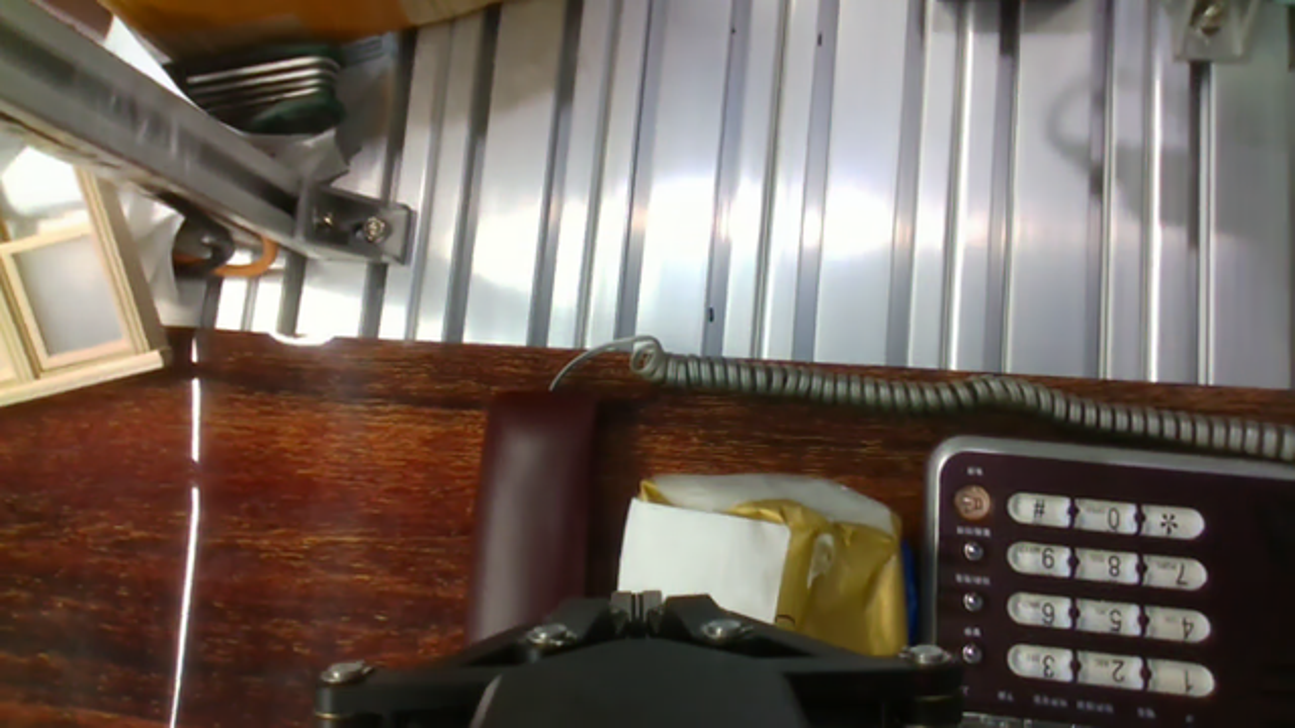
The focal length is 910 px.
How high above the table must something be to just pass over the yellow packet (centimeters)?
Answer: 9.0
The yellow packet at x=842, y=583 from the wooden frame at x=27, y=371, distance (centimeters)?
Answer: 36.6
